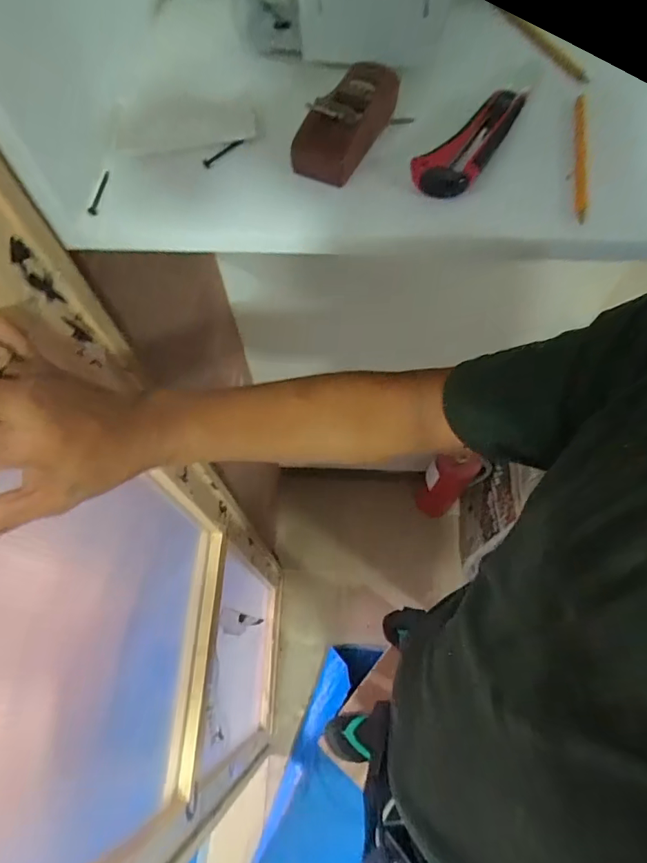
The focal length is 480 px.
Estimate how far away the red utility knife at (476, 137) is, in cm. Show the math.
Opposite edges: (415, 186), (527, 94)
True size across the view ≈ 11.2 cm
Size in pixels = sqrt((527 - 415)^2 + (186 - 94)^2) = 145 px
Distance = focal length * true size / size in pixels = 480 * 11.2 / 145 = 37.1 cm
